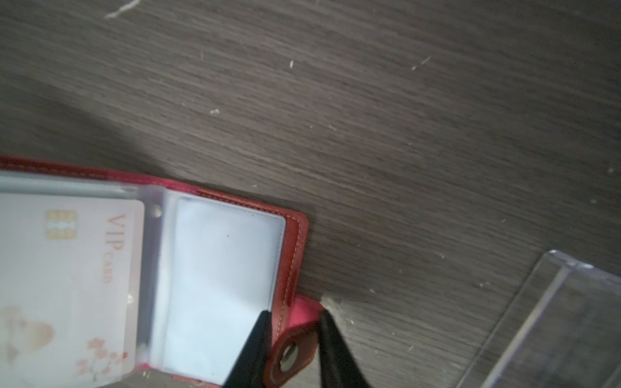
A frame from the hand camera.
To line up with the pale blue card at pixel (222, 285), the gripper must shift left.
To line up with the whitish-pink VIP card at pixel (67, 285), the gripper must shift left.
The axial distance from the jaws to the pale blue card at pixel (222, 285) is 1.7 cm.
